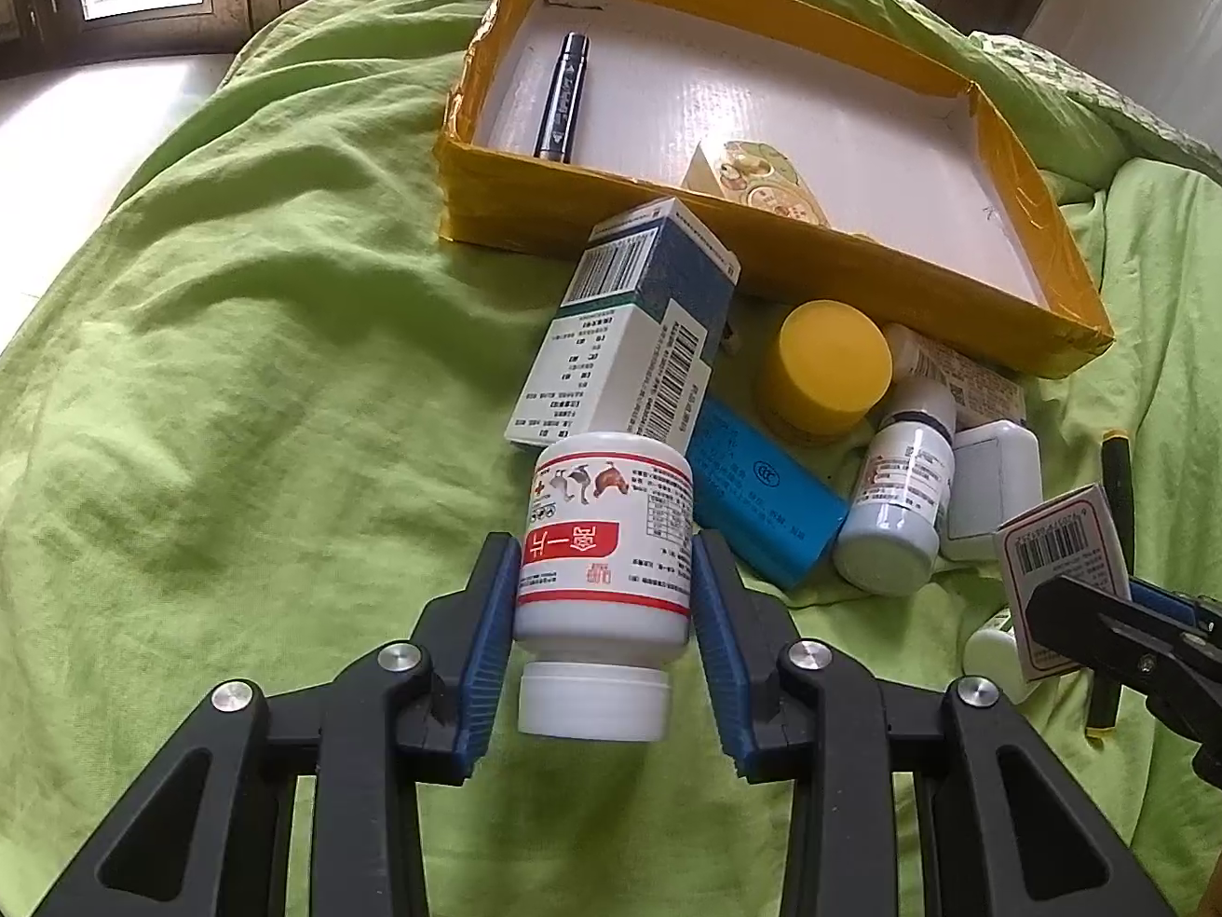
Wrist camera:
How broad is the pill bottle at (607, 546) (centimetres)?
3.2 centimetres
Estimate the camera's range to the pill bottle at (607, 546). Use centimetres.
10.2 centimetres
Tell me how far into the scene the blue battery pack at (778, 517) sits, measured from the camera. Use centimetres.
15.9 centimetres
How long would a straight line from the small carton at (628, 353) to the blue battery pack at (778, 517) be (centimetres)?
6.7 centimetres
Tell me the distance between the camera and the small carton at (628, 353). Use centimetres.
13.9 centimetres
